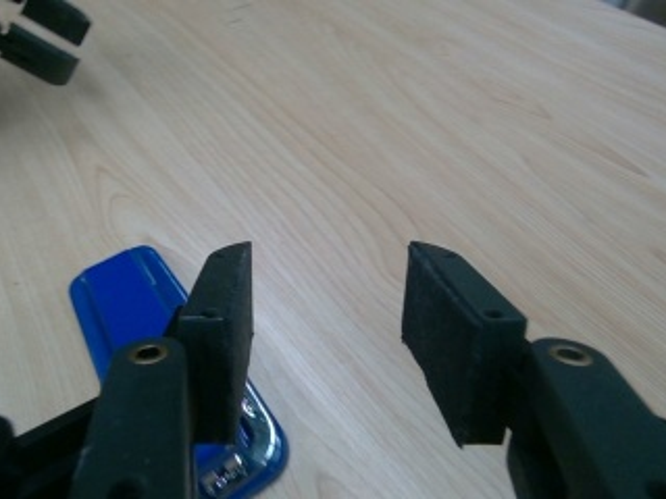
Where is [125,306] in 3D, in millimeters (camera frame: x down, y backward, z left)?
(27, -207, 99)

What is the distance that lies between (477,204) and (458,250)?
39 millimetres

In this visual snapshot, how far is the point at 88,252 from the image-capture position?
24.0cm

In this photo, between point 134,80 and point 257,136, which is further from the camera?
point 134,80

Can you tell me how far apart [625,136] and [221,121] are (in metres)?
0.280

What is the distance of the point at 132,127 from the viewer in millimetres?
304

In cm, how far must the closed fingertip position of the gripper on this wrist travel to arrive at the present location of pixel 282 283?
12.9

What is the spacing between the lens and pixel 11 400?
19.0 cm

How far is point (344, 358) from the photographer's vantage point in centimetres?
21.6

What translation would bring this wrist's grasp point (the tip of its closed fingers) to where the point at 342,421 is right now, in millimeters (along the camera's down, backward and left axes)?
(69, -86, -6)

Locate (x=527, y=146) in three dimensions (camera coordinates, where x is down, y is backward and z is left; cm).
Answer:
(-6.9, -31.7, -13.0)

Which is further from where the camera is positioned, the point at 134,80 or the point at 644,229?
the point at 134,80

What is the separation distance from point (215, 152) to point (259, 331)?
0.441 ft

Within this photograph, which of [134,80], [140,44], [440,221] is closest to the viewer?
[440,221]

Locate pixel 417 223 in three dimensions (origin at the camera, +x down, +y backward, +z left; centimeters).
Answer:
(-1.5, -26.9, -4.8)

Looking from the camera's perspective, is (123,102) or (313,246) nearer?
(313,246)

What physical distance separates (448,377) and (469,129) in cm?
27.3

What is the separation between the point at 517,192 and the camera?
0.290m

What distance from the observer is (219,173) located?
283 mm

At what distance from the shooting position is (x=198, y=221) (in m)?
0.259

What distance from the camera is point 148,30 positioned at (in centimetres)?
38.2

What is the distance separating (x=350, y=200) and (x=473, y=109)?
131 millimetres

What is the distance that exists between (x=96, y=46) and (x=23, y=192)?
0.168 m

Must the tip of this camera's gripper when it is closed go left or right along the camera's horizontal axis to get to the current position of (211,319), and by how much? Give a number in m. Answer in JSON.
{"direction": "left", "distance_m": 0.018}

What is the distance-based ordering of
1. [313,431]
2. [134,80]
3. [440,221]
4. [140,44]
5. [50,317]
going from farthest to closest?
[140,44]
[134,80]
[440,221]
[50,317]
[313,431]

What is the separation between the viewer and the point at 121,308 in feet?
0.677

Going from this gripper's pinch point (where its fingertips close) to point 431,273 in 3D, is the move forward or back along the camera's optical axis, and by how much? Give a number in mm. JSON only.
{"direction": "back", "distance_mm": 23}
